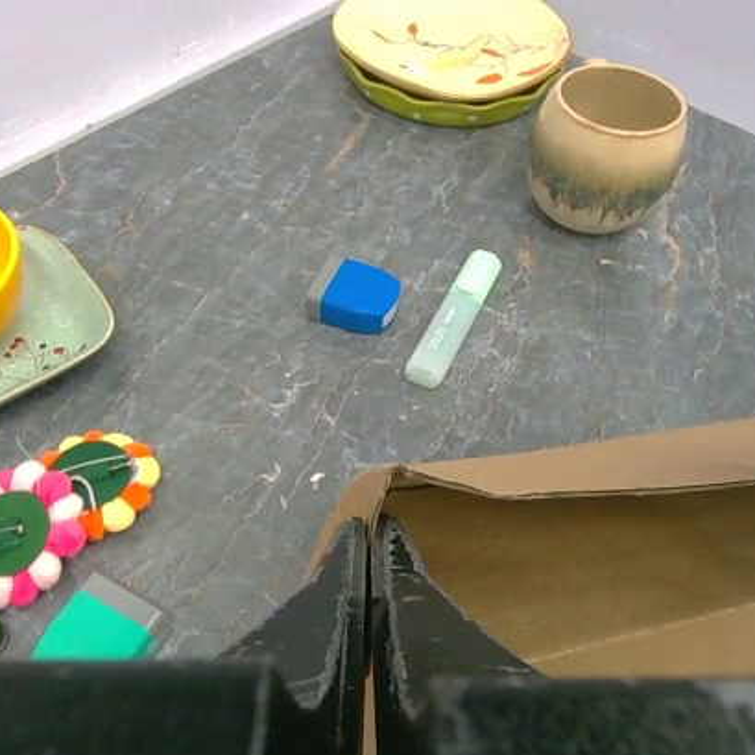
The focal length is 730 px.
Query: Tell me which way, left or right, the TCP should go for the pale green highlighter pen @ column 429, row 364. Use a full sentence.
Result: With respect to the fingers, the pale green highlighter pen @ column 429, row 364 is located on the right.
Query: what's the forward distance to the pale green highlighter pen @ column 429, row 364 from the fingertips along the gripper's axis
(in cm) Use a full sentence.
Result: In the gripper's forward direction, the gap from the tips to the pale green highlighter pen @ column 429, row 364 measures 23.1 centimetres.
